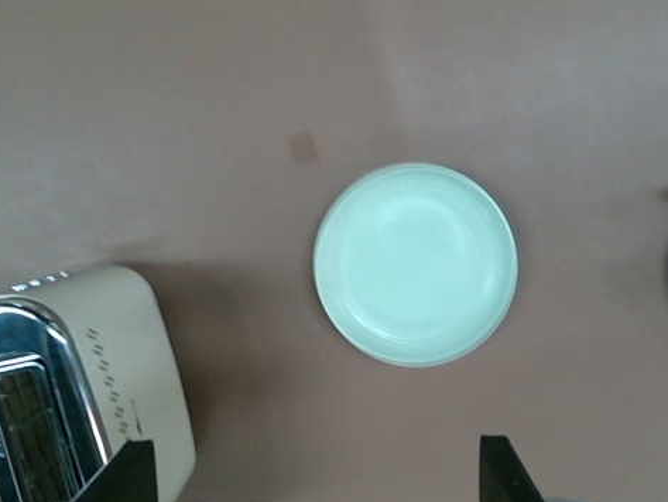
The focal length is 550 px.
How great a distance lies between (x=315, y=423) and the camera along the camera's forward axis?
591 mm

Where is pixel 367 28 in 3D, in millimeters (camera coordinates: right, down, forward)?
(34, -220, 536)

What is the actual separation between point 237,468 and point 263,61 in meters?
0.43

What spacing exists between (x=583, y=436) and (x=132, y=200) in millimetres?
539

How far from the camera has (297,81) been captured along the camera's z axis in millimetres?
546

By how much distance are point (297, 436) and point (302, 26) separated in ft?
1.40

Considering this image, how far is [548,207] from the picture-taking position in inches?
21.63

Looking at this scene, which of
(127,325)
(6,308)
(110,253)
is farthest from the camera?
(110,253)

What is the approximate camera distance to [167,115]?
55.7cm

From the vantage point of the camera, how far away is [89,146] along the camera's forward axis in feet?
1.85

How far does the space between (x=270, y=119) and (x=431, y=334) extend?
273mm

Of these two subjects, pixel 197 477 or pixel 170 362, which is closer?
pixel 170 362

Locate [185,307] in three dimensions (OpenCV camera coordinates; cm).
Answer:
(-15.5, 5.9, 58.1)

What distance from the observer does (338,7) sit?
53.5cm

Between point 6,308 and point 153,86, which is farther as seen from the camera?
point 153,86

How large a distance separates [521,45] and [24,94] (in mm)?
503

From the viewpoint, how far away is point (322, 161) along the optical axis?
555 mm

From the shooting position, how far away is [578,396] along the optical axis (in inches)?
22.56

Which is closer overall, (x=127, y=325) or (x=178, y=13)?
(x=127, y=325)

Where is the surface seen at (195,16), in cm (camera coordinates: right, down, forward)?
(-13.7, -23.3, 54.3)

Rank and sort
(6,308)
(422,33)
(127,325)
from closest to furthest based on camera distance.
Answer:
(6,308) < (127,325) < (422,33)

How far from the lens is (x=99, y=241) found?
0.58 m

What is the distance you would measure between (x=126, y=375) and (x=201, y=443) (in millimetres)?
172
